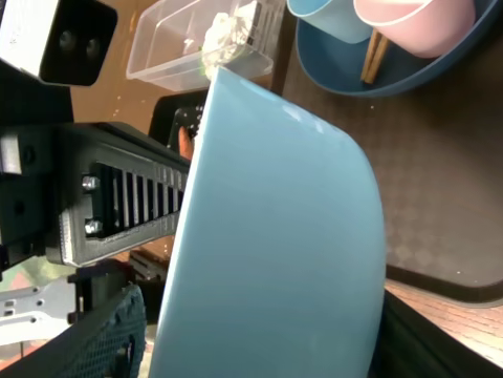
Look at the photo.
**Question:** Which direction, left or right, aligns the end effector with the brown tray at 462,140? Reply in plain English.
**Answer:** My answer: right.

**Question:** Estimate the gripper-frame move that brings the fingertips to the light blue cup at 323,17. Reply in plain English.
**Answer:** The gripper should go 7.2 cm to the right, 8.4 cm up and 28.3 cm forward.

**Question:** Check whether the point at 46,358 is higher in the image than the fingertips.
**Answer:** No.

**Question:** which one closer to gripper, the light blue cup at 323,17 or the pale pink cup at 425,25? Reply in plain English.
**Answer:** Closest is the pale pink cup.

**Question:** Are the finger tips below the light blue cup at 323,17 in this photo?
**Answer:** Yes.

